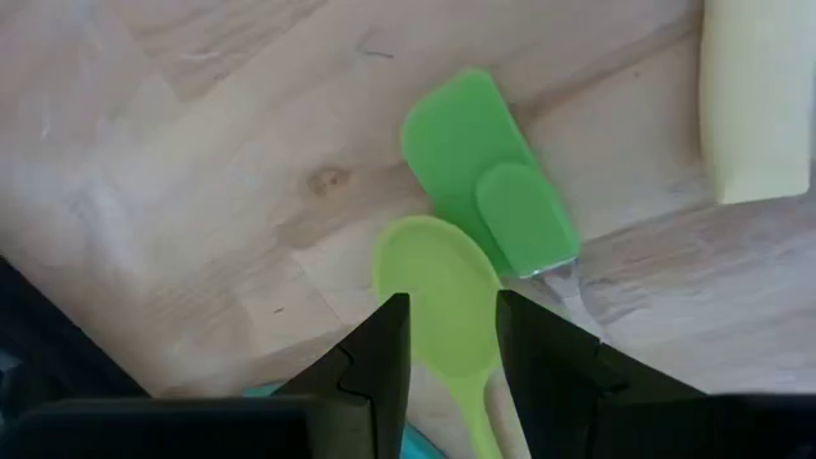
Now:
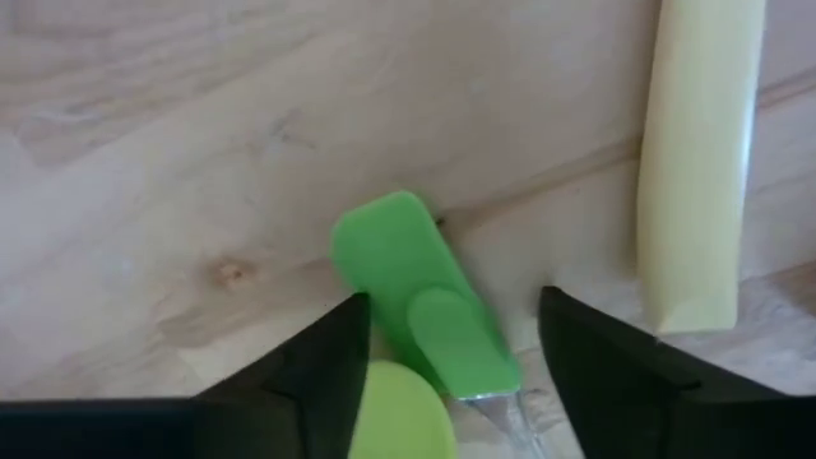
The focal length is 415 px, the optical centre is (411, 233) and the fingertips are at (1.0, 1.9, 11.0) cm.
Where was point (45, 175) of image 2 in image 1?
[184, 108]
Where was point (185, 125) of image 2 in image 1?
[286, 56]
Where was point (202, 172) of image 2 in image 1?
[301, 96]
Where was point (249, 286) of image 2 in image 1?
[343, 190]
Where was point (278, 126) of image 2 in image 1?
[361, 42]
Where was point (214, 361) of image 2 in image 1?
[319, 260]
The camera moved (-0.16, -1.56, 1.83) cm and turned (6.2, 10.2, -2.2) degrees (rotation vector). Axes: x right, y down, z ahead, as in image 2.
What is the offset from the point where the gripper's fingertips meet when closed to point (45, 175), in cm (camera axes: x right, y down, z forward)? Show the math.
In image 1: (184, 108)
Lens distortion: small
With the camera's turn undone = (184, 108) rotated by (-6.2, -10.2, 2.2) degrees = (90, 133)
Disparity in x = 90 - 45 = 45 px
Pixels from centre = 90 - 411 = -321 px
Depth = (focal length * move right - pixels from centre * move ahead) / disparity = (415 * (-0.16) - (-321) * 1.83) / 45 = (-66.4 - (-587.43)) / 45 = 521.03 / 45 = 11.6 cm
Right of the camera ~ -10.4 cm
Down from the camera ~ -1.7 cm
From the fingertips = (right, down, depth) - fingertips = (-10.4, -1.7, 11.6) - (1.0, 1.9, 11.0) = (-11.4, -3.6, 0.6) cm
Would the fingertips close on that exact spot? no
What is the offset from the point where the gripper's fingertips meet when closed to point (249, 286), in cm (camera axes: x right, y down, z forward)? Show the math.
In image 1: (343, 190)
Lens distortion: small
With the camera's turn undone = (343, 190) rotated by (-6.2, -10.2, 2.2) degrees = (266, 230)
Disparity in y = 230 - 286 = -56 px
Pixels from centre = 230 - 233 = -3 px
Depth = (focal length * move down - pixels from centre * move ahead) / disparity = (415 * (-1.56) - (-3) * 1.83) / (-56) = (-647.4 - (-5.49)) / (-56) = -641.91 / (-56) = 11.5 cm
Right of the camera = (x - centre x) * depth / focal length = (249 - 411) * 11.5 / 415 = -4.5 cm
Down from the camera = (y - centre y) * depth / focal length = (286 - 233) * 11.5 / 415 = 1.5 cm
From the fingertips = (right, down, depth) - fingertips = (-4.5, 1.5, 11.5) - (1.0, 1.9, 11.0) = (-5.5, -0.4, 0.5) cm
Would the fingertips close on that exact spot? no
